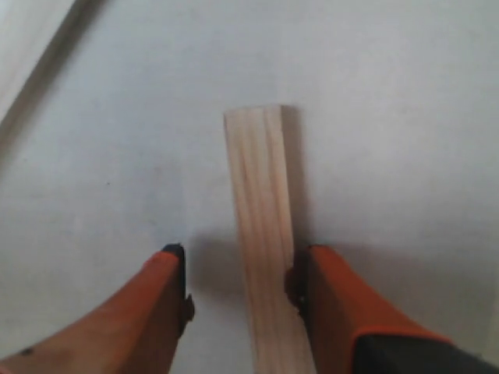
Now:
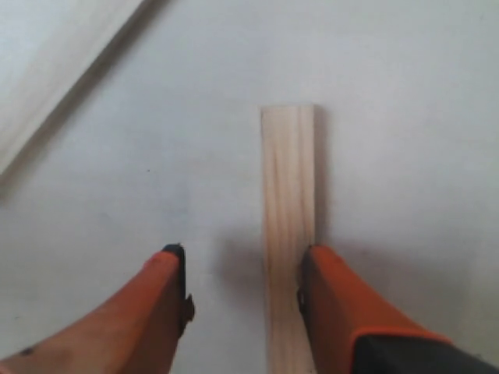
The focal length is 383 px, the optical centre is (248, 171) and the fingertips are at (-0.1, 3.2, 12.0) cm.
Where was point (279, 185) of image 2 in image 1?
[250, 190]
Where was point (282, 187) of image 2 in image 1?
[254, 192]
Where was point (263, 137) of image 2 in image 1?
[229, 142]
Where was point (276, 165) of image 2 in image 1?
[245, 170]
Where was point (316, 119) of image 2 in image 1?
[284, 121]
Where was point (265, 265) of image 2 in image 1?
[243, 269]
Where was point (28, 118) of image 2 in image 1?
out of view
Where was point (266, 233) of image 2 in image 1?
[240, 237]
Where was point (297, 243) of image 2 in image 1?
[274, 245]
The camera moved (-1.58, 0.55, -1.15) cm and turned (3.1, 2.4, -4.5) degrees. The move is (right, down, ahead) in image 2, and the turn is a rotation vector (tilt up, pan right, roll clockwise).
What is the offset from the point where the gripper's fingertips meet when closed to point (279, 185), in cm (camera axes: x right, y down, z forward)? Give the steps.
Match in image 1: (250, 190)
Lens distortion: small
Corrected for the turn = (250, 190) rotated by (-3.1, -2.4, 4.5) degrees = (232, 210)
Disparity in x = 232 − 279 = -47 px
Pixels from centre = 232 − 248 = -16 px
Depth = (focal length × move right − pixels from centre × move ahead) ÷ disparity = (383 × (-1.58) − (-16) × (-1.15)) ÷ (-47) = (-605.14 − 18.4) ÷ (-47) = -623.54 ÷ (-47) = 13.3 cm
Right of the camera = (x − centre x) × depth ÷ focal length = (279 − 248) × 13.3 ÷ 383 = 1.1 cm
Down from the camera = (y − centre y) × depth ÷ focal length = (185 − 171) × 13.3 ÷ 383 = 0.5 cm
Offset = (right, down, depth) − fingertips = (1.1, 0.5, 13.3) − (-0.1, 3.2, 12.0) = (1.2, -2.7, 1.3) cm
If I closed now, would that point be between the fingertips? no
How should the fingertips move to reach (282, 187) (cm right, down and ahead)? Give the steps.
Match in image 1: (254, 192)
Lens distortion: small
Corrected for the turn = (254, 192) rotated by (-3.1, -2.4, 4.5) degrees = (235, 213)
Disparity in x = 235 − 282 = -47 px
Pixels from centre = 235 − 248 = -13 px
Depth = (focal length × move right − pixels from centre × move ahead) ÷ disparity = (383 × (-1.58) − (-13) × (-1.15)) ÷ (-47) = (-605.14 − 14.95) ÷ (-47) = -620.09 ÷ (-47) = 13.2 cm
Right of the camera = (x − centre x) × depth ÷ focal length = (282 − 248) × 13.2 ÷ 383 = 1.2 cm
Down from the camera = (y − centre y) × depth ÷ focal length = (187 − 171) × 13.2 ÷ 383 = 0.6 cm
Offset = (right, down, depth) − fingertips = (1.2, 0.6, 13.2) − (-0.1, 3.2, 12.0) = (1.3, -2.6, 1.2) cm
If I closed now, would that point be between the fingertips? no
